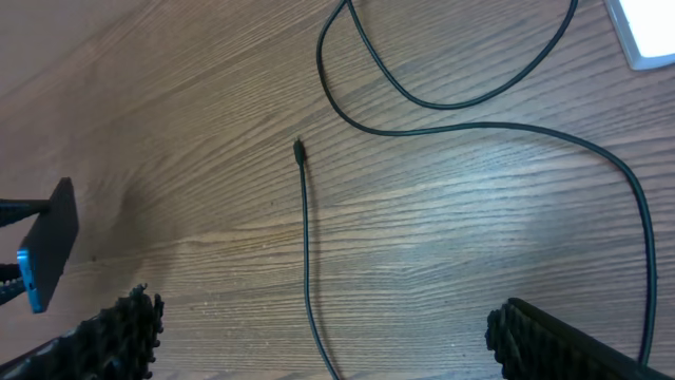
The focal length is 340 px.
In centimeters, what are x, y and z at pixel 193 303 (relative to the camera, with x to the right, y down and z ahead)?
(-17.6, 14.4, 42.6)

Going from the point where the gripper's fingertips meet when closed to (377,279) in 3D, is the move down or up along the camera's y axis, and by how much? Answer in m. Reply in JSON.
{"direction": "down", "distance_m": 0.052}

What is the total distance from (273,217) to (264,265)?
5.4 cm

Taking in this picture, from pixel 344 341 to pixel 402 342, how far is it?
58 millimetres

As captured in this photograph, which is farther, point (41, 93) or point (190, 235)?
point (41, 93)

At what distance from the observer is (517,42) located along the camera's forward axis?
0.292m

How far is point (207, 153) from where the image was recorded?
1.438 ft

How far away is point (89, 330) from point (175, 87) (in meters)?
0.475

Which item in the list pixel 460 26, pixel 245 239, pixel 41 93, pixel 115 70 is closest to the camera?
pixel 460 26

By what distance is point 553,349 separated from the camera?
74 millimetres

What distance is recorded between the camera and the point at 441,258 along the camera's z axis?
303 mm

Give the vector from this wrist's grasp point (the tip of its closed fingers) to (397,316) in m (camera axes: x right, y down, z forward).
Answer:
(0.058, 0.083, 0.220)

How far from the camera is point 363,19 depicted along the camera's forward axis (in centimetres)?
35.9

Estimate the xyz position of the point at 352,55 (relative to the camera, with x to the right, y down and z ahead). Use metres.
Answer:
(0.019, -0.140, 0.360)

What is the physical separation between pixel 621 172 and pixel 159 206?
1.657 ft

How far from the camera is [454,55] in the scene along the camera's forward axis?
31.4cm

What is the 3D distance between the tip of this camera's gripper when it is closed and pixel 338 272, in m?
0.255

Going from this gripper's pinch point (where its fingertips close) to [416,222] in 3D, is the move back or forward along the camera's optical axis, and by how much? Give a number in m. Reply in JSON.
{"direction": "forward", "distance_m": 0.221}

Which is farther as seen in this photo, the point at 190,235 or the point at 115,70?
the point at 115,70

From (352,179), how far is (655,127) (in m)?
0.240

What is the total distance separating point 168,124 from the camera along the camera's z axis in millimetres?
478

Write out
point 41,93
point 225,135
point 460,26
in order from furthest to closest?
point 41,93, point 225,135, point 460,26

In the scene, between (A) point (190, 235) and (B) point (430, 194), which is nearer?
(B) point (430, 194)

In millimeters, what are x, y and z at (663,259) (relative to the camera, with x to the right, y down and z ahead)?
(230, 50, 237)

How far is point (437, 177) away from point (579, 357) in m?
0.252

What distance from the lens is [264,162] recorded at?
398mm

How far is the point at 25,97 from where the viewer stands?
2.204ft
